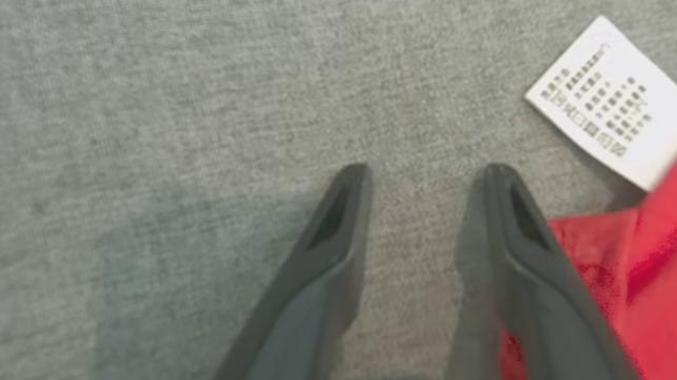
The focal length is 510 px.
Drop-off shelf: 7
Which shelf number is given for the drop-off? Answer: Shelf 7
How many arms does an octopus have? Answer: An octopus has eight arms.
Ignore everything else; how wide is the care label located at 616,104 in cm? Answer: It measures about 3.4 centimeters.
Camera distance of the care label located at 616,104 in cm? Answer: Roughly 10.8 centimeters.
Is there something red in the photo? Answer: Yes, there is red fabric on the right side.
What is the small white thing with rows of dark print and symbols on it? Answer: A care label
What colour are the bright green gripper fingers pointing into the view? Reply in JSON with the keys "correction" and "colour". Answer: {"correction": "The gripper fingers are not bright green.", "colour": "dark grey"}
